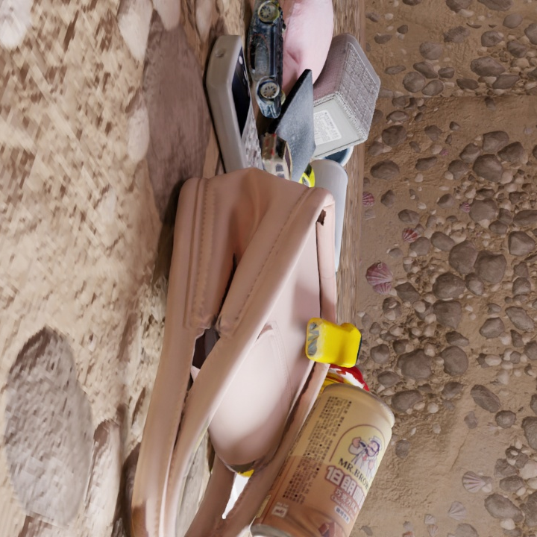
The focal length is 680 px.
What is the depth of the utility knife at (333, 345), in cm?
48.3
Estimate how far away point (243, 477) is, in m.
0.497
